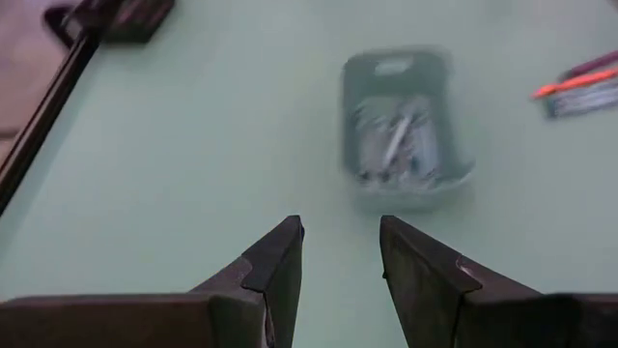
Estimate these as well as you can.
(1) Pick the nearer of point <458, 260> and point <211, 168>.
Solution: Point <458, 260>
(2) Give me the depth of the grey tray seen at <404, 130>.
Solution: 30.4 centimeters
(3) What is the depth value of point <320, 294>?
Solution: 24.1 centimeters
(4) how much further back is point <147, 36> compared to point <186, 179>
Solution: 15.7 centimeters
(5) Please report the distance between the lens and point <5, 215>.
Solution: 32.2 centimeters
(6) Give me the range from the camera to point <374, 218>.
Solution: 27.0 centimeters
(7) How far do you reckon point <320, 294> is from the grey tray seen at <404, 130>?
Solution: 17.1 centimeters
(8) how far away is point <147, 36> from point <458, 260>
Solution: 54.8 centimeters
